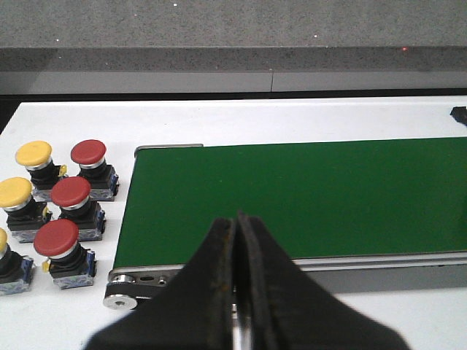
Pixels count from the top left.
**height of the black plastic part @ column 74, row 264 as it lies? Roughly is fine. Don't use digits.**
five centimetres

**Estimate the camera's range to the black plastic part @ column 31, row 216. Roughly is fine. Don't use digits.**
thirty-eight centimetres

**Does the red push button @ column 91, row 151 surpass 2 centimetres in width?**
yes

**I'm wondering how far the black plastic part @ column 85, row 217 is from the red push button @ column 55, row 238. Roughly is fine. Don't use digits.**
six centimetres

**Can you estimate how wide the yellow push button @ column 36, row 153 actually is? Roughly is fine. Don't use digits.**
four centimetres

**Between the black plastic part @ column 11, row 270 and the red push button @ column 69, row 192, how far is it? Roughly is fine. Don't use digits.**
nine centimetres

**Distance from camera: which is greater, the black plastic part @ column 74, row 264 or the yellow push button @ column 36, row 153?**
the yellow push button

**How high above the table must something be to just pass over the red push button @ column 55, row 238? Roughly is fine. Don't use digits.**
seven centimetres

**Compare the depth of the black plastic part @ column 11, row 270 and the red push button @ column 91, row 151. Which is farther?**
the red push button

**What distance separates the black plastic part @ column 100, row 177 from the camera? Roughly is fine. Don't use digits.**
forty-two centimetres

